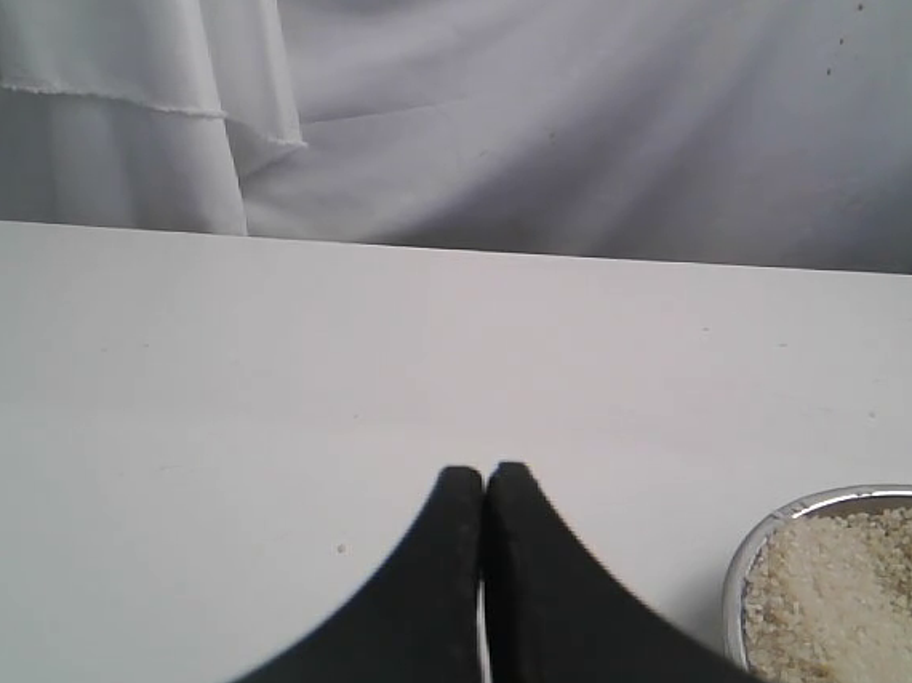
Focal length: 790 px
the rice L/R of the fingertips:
Right.
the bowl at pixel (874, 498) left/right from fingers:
6.9 in right.
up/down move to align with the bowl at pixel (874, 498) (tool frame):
4.7 in down.
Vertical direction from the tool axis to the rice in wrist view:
Down.
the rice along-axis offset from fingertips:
6.7 in.
